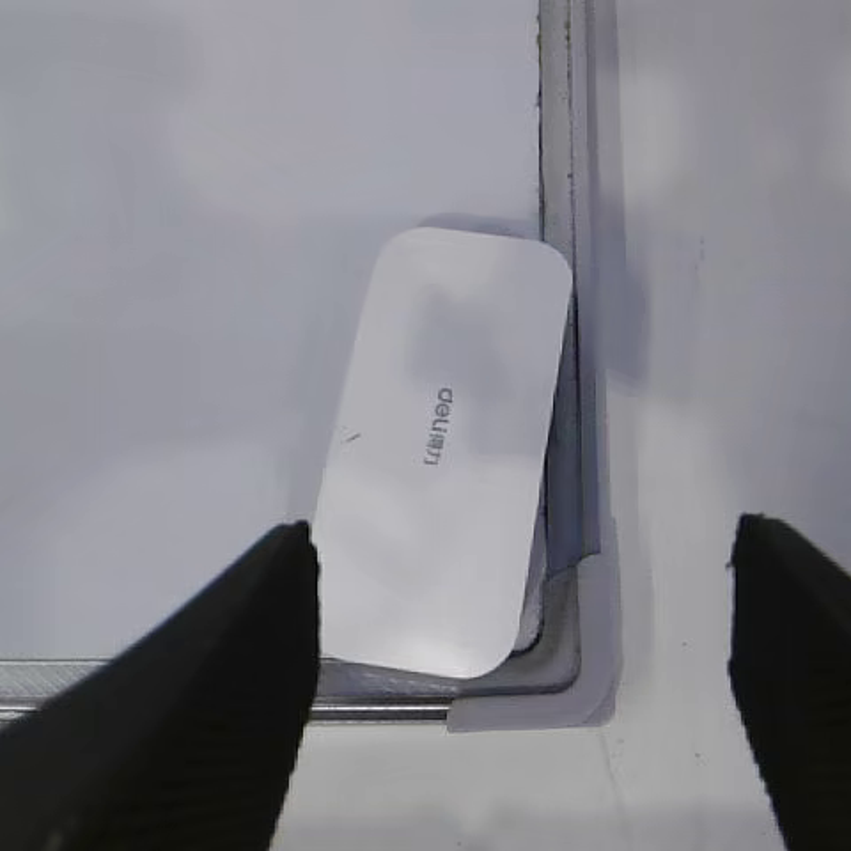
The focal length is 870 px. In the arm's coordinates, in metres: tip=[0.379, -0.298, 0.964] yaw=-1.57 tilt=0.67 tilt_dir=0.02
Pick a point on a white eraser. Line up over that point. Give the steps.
White eraser: pixel (437, 460)
Spot straight below the gripper: (519, 591)
Error right in the picture ~ -0.023 m
Error up in the picture ~ 0.036 m
Picture right, in the arm's axes = (cos(yaw), sin(yaw)) = (cos(-1.57), sin(-1.57)) = (0.001, -1.000)
Picture up, in the arm's axes = (-sin(yaw), cos(yaw)) = (1.000, 0.001)
Move = error right * picture right + error up * picture up = -0.023 * (0.001, -1.000) + 0.036 * (1.000, 0.001) = (0.036, 0.023) m
Goal = tip + move = (0.379, -0.298) + (0.036, 0.023) = (0.415, -0.275) m
Distance to move = sqrt(0.036**2 + 0.023**2) = 0.043 m
Lined up before the move (within 0.02 m)? 0.043 >= 0.02, so no
